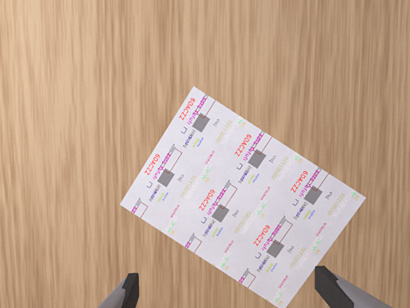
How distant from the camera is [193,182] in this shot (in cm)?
43.6

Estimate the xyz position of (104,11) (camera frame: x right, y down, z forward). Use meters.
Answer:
(-0.146, -0.206, 0.425)

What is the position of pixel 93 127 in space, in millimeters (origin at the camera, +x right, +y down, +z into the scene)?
(-167, -40, 439)

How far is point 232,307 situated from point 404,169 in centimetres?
32.3

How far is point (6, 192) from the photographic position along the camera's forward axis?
454mm

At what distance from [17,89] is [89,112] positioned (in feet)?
0.379

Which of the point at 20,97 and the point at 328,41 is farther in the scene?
the point at 20,97

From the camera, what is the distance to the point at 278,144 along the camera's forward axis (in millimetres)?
425

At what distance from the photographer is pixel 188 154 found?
433 mm

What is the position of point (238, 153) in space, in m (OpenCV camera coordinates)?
(0.049, -0.001, 0.429)

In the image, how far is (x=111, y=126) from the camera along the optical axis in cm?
43.7

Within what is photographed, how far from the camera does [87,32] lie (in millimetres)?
428

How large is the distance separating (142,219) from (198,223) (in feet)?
0.281

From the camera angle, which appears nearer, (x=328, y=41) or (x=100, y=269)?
(x=328, y=41)

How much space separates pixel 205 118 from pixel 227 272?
0.772 ft

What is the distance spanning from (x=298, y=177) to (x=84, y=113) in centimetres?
33.2

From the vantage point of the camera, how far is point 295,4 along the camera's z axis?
409 millimetres

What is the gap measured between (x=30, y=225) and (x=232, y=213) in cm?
31.6

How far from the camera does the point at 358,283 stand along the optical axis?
43.3 centimetres

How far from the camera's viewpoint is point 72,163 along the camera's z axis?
0.445 metres
